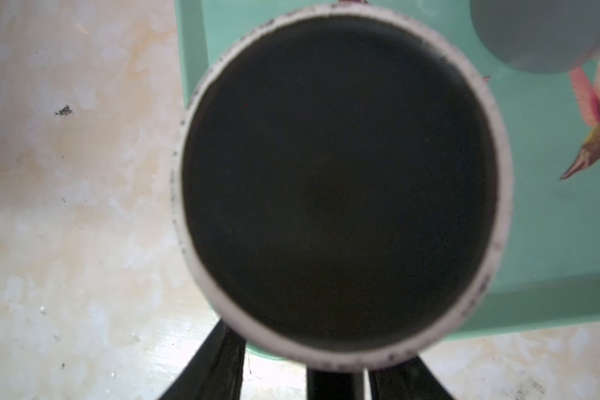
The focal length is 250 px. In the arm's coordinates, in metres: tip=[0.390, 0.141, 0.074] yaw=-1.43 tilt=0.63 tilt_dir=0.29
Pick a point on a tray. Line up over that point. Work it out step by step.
Tray: at (586, 267)
Spot straight below the gripper: (309, 273)
Offset right in the picture ≈ 0.151 m
Offset up in the picture ≈ 0.006 m
Picture right, in the arm's axes = (cos(yaw), sin(yaw)) = (cos(-1.43), sin(-1.43)) = (0.140, -0.990)
Picture up, in the arm's axes = (-sin(yaw), cos(yaw)) = (0.990, 0.140)
Move = offset right × picture right + offset up × picture up = 0.151 × (0.140, -0.990) + 0.006 × (0.990, 0.140) = (0.027, -0.149) m
New position = tip + move = (0.390, 0.141) + (0.027, -0.149) = (0.417, -0.008) m
Length of the move = √(0.027² + (-0.149)²) = 0.151 m
Lined up to begin with (within 0.02 m)? 0.151 ≥ 0.02, so no
